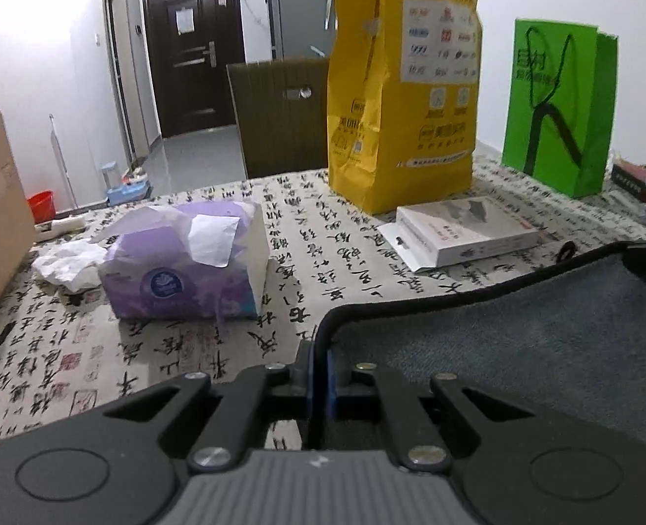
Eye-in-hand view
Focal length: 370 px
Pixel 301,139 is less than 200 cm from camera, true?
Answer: Yep
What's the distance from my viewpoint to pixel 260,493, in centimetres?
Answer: Its depth is about 4.9 cm.
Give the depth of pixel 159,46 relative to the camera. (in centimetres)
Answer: 347.5 cm.
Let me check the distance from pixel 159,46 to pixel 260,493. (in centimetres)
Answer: roughly 470.1 cm
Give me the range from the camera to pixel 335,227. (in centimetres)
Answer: Approximately 41.3 cm.
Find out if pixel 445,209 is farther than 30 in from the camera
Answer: Nope
